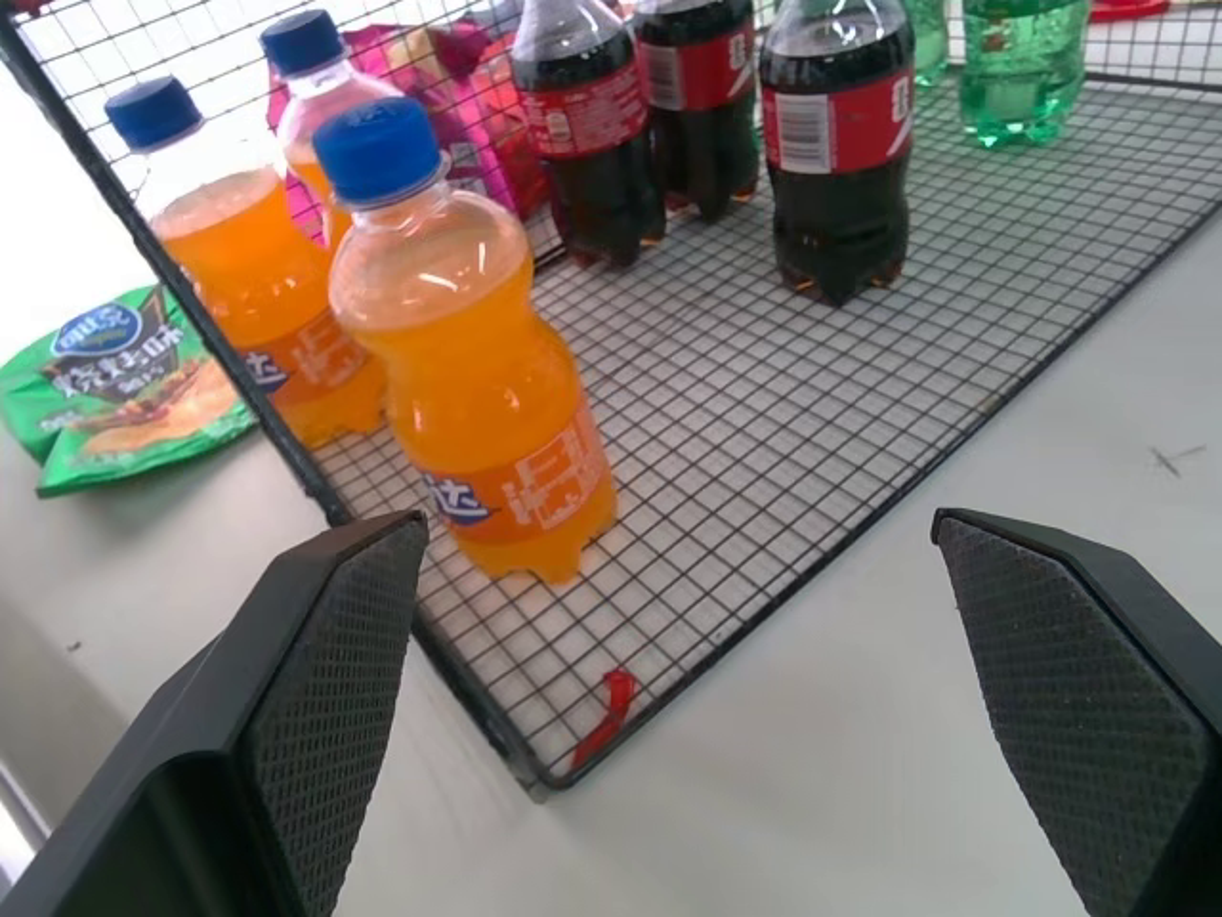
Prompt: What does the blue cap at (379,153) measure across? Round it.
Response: 3 cm

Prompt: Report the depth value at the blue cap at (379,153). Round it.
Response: 17 cm

